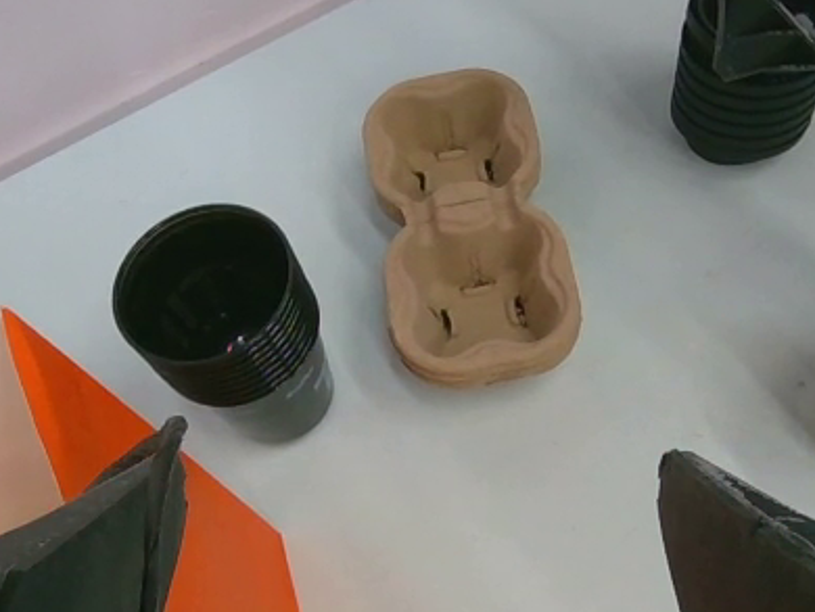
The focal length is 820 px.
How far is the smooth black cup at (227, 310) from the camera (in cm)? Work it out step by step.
True size ~ 14.1 cm
Edges: (148, 231), (327, 410)
Size in the image = sqrt((327 - 148)**2 + (410 - 231)**2) = 253 px
Depth = focal length * true size / size in the image = 820 * 14.1 / 253 = 45.7 cm
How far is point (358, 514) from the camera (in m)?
0.467
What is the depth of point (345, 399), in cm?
50.0
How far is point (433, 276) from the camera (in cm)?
49.1
